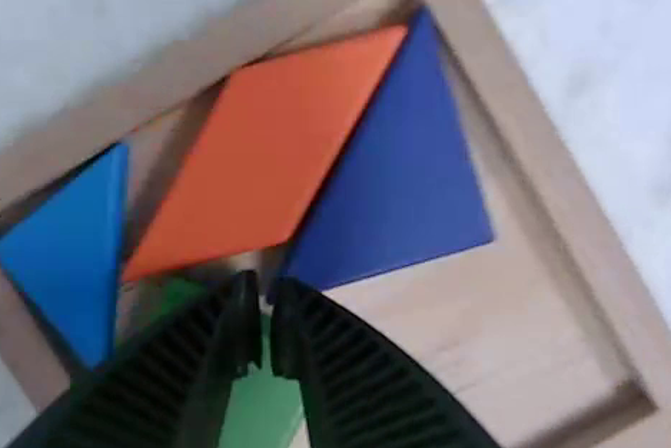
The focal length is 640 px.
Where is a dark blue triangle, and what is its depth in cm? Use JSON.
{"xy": [397, 179], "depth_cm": 13.0}
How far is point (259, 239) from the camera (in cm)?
13.2
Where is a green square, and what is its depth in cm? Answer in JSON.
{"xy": [255, 424], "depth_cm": 13.5}
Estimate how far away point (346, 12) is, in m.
0.131
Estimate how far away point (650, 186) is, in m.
0.135
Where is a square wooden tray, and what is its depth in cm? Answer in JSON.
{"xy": [532, 152], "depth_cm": 12.8}
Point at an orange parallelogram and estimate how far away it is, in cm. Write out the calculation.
Location: (276, 152)
Edges: (207, 121), (321, 186)
Size in the image = √((321 - 207)² + (186 - 121)²) = 131 px
Real size ≈ 2.6 cm
Distance from the camera = focal length × real size / size in the image = 640 × 2.6 / 131 = 12.7 cm
